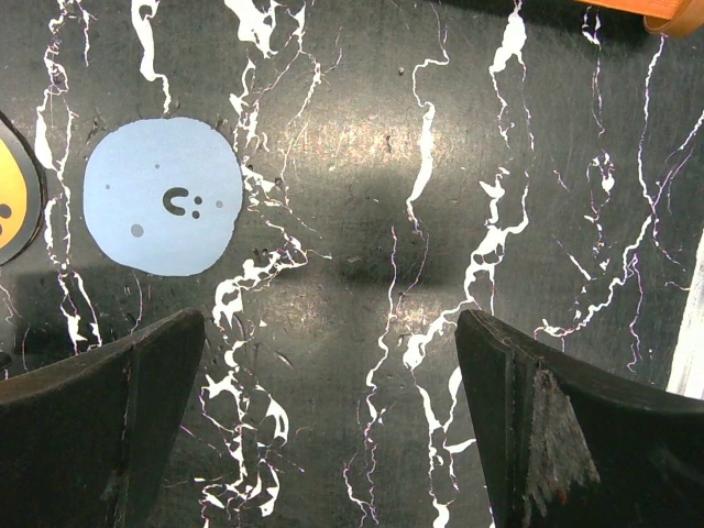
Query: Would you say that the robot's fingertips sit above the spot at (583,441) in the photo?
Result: Yes
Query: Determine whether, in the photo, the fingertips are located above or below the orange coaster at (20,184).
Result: Below
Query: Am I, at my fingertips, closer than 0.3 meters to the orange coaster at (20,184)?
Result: Yes
